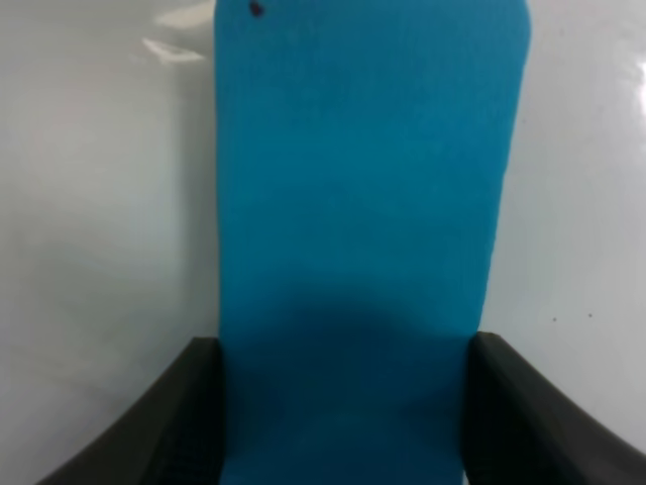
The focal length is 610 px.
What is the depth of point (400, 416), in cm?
11.2
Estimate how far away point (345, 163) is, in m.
0.10
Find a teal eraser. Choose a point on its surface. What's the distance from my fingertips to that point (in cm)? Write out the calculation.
Where the fingertips would meet: pixel (344, 402), depth ≈ 12.0 cm
Teal eraser: pixel (367, 203), depth ≈ 10.3 cm
Forward = object depth − fingertip depth = 10.3 − 12.0 = -1.7 cm
Right of the fingertips ≈ 0.3 cm
Down from the fingertips ≈ -3.8 cm
Distance = √(forward² + right² + down²) = √((-1.7)² + 0.3² + (-3.8)²) = 4.2 cm
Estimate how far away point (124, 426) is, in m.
0.09
